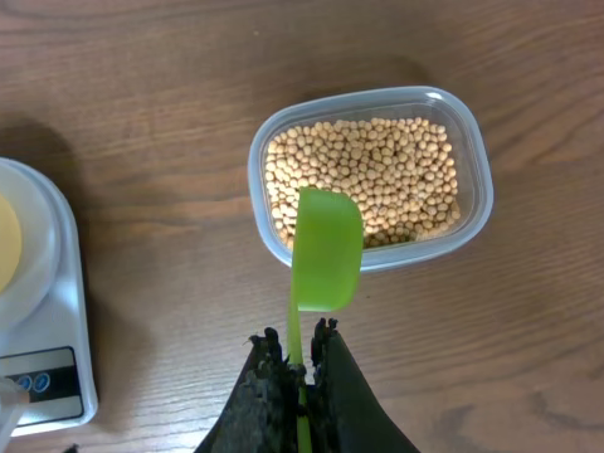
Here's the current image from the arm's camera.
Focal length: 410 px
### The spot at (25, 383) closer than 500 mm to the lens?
Yes

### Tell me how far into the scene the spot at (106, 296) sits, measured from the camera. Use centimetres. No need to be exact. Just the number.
33

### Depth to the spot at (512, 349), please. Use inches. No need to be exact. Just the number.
13

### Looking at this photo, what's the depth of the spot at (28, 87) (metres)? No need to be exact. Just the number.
0.35

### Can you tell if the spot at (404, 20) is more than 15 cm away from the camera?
Yes

